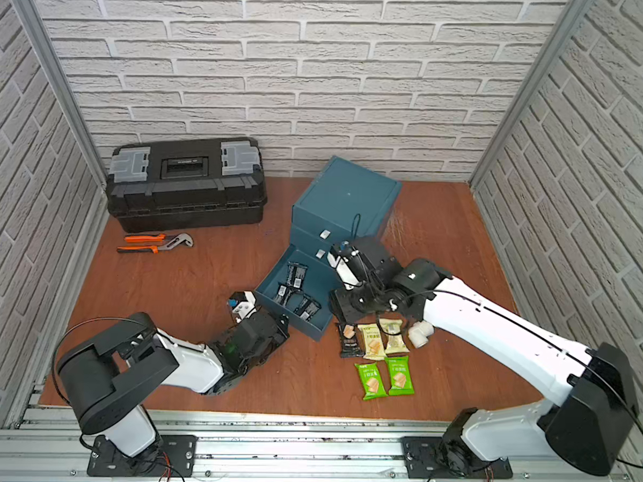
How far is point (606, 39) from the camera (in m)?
0.786
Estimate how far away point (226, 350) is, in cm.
71.9
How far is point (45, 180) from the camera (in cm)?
96.0
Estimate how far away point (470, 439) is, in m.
0.632
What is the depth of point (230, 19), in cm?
88.6
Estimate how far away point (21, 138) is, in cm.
86.4
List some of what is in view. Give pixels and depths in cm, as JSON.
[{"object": "black plastic toolbox", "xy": [177, 184], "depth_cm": 98.7}, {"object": "orange handled groove pliers", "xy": [161, 241], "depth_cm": 107.5}]
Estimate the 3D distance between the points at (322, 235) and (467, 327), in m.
0.398
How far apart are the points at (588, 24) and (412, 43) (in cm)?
35.6
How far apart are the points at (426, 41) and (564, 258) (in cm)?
59.6
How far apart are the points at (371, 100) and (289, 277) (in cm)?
52.6
